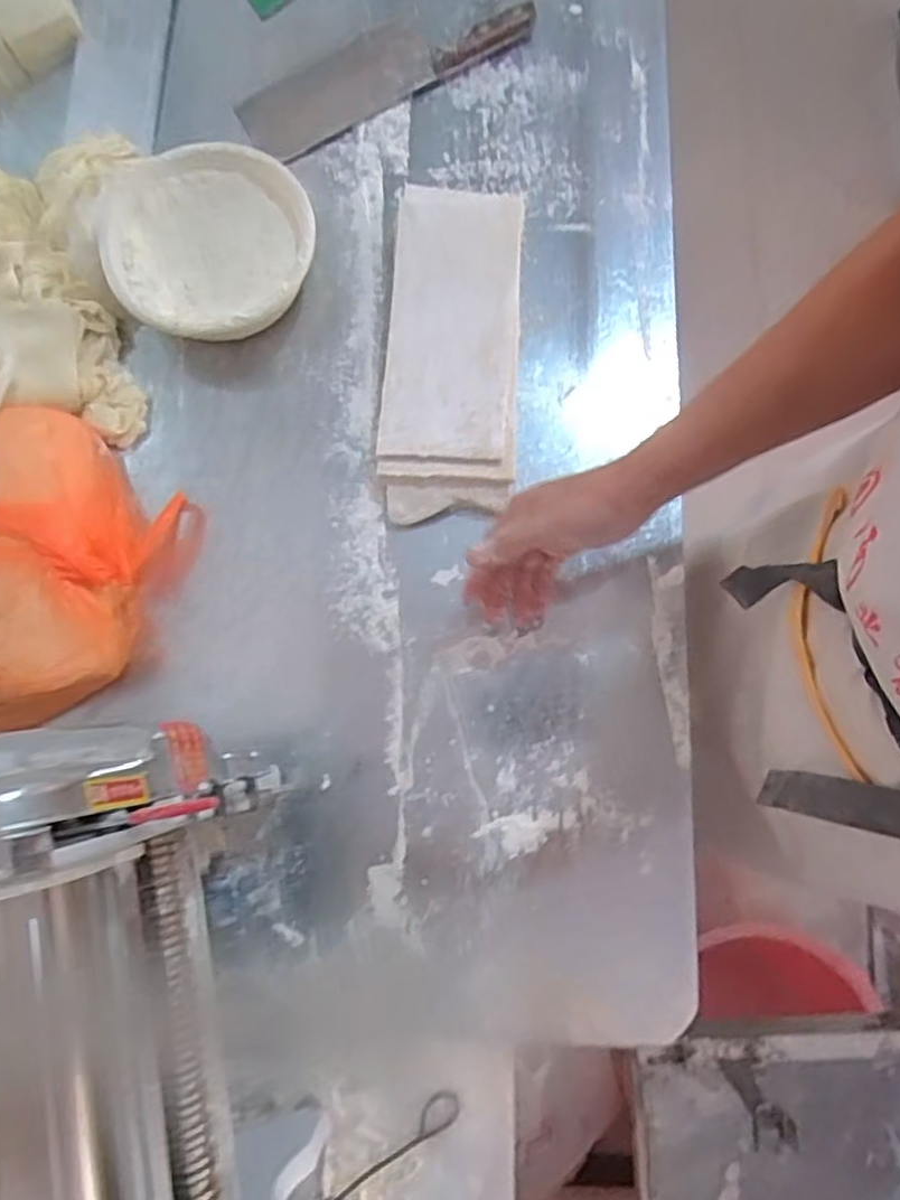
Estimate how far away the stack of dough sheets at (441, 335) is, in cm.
71.0
